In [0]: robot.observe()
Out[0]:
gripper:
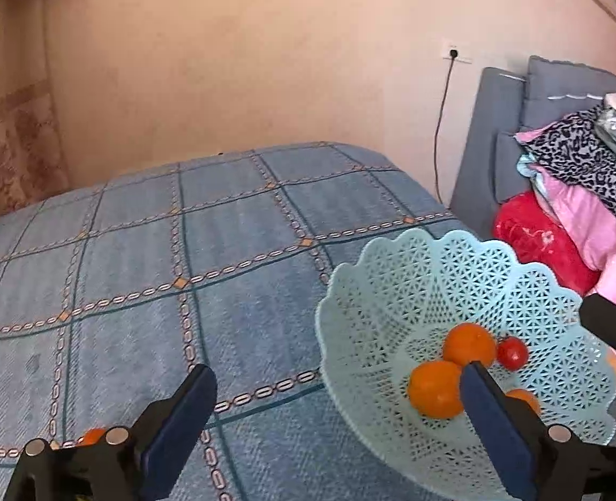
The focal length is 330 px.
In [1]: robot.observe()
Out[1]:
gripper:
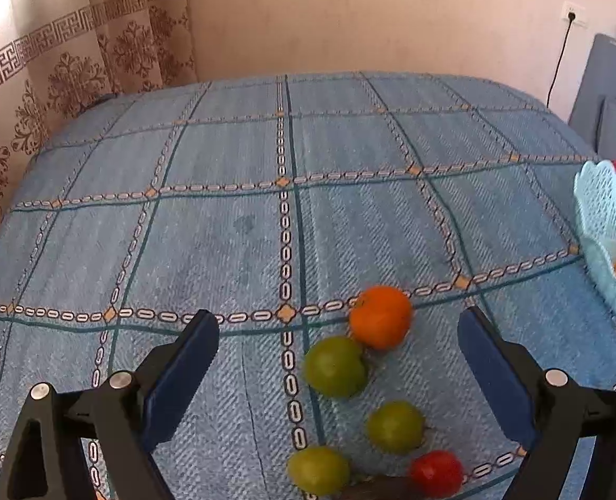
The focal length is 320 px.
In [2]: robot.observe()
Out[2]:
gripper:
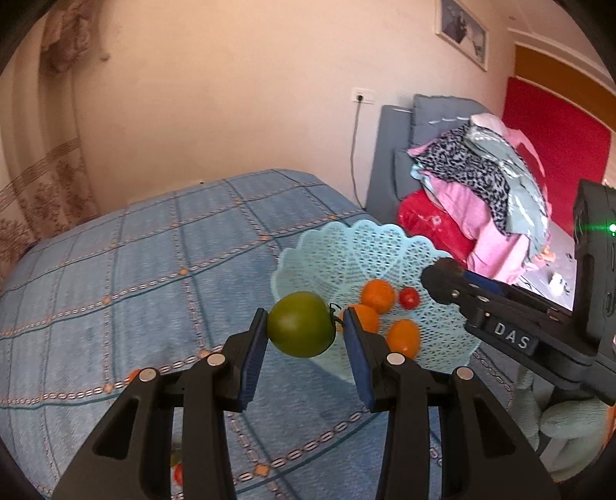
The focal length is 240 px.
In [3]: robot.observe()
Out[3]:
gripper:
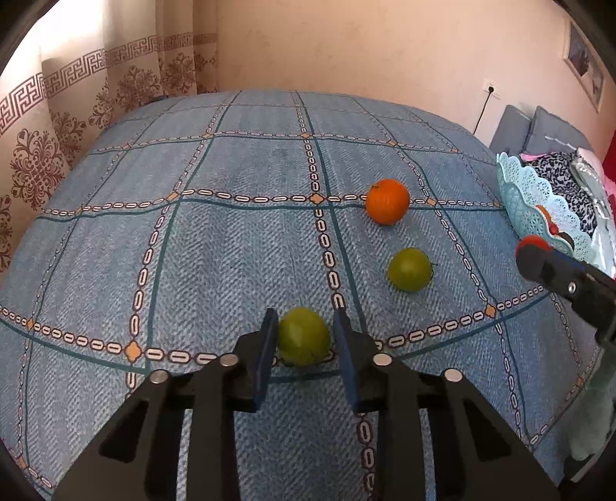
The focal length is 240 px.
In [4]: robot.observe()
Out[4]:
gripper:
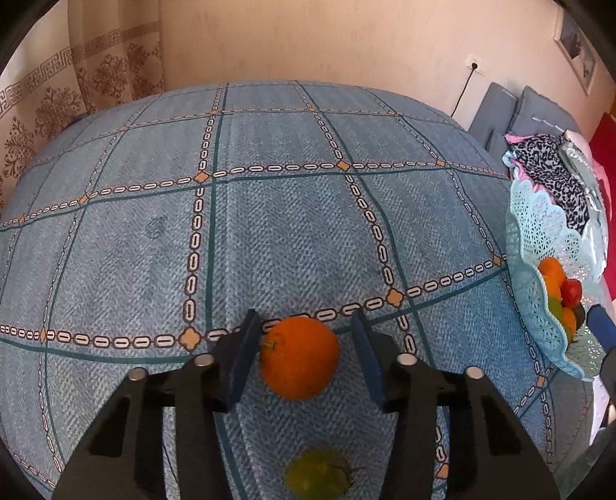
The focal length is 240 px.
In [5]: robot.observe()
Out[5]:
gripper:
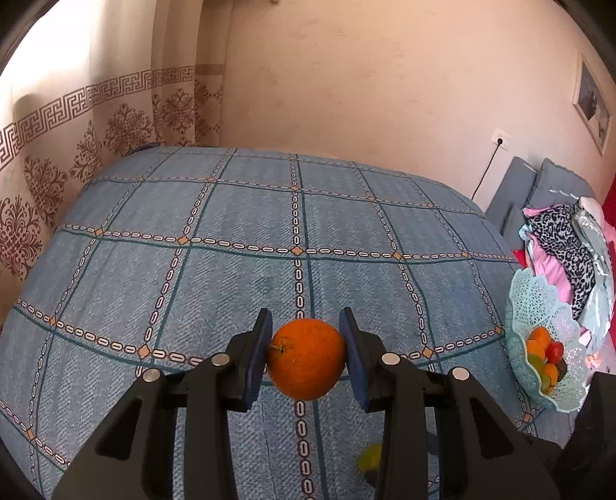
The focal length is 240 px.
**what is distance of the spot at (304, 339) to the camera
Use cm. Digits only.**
9.4

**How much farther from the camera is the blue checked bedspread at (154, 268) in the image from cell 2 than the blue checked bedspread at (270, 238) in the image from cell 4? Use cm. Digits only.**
13.5

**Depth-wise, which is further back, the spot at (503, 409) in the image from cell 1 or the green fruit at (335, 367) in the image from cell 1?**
green fruit at (335, 367) in the image from cell 1

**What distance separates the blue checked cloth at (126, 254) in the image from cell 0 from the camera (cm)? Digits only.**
31.5

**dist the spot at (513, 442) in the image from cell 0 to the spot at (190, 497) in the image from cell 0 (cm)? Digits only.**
18.3

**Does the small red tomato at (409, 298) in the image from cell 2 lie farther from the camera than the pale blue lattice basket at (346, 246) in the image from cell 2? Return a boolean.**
false

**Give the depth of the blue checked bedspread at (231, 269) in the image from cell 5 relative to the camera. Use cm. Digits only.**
22.4

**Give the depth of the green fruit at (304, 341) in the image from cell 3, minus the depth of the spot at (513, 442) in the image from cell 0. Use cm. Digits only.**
4.4

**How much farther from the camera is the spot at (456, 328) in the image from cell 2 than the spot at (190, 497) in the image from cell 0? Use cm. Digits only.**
5.4

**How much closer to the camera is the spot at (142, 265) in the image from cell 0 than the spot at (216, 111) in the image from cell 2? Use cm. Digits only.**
59.7

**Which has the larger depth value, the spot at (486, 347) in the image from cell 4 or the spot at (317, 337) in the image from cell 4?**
spot at (486, 347) in the image from cell 4

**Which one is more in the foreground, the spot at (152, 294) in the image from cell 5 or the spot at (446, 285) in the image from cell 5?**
spot at (152, 294) in the image from cell 5

